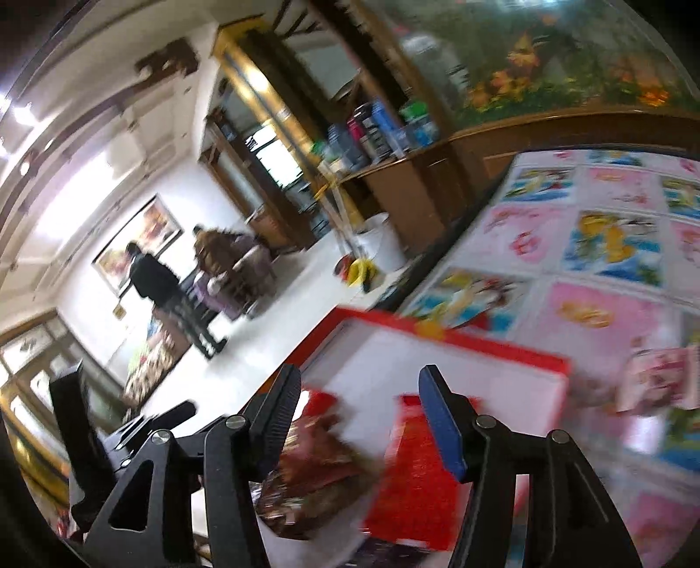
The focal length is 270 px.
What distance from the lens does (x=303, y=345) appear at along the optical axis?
30.5cm

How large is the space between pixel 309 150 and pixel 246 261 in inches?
64.57

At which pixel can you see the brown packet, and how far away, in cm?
[315, 472], 15.4 cm

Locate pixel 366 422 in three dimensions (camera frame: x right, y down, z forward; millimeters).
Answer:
(8, 103, 212)

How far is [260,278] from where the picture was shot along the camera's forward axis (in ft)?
10.38

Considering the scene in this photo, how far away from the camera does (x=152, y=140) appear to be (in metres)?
2.54

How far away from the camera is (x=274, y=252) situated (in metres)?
4.39

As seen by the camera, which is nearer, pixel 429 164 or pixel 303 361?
pixel 303 361

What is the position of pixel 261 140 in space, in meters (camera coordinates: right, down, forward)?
(-1.617, -2.735, 3.792)

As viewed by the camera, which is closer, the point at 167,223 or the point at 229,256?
the point at 229,256

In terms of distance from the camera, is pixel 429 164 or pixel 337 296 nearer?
pixel 429 164

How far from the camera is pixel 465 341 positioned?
0.20 m

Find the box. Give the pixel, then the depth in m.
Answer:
(508,386), 0.170 m

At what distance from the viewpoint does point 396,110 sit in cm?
121.7

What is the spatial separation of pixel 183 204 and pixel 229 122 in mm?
1935

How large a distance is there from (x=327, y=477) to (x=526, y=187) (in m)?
0.48

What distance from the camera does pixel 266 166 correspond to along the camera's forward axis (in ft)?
10.83

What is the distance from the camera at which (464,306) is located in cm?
26.7

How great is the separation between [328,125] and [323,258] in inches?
62.50
